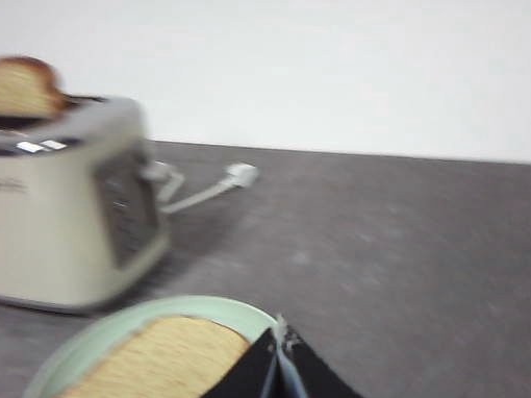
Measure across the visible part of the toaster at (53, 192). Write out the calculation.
Real size ≈ 17.4 cm
Edge pixels: (53, 118), (55, 309)
Apparent size = sqrt((55 - 53)^2 + (309 - 118)^2) = 191 px
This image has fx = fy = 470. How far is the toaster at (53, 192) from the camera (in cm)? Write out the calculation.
Distance = focal length * real size / apparent size = 470 * 17.4 / 191 = 42.8 cm
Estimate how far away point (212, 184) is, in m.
0.716
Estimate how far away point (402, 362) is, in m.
0.387
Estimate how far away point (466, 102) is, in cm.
69.9
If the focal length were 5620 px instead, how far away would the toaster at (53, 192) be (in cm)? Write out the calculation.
Distance = focal length * real size / apparent size = 5620 * 17.4 / 191 = 512.0 cm
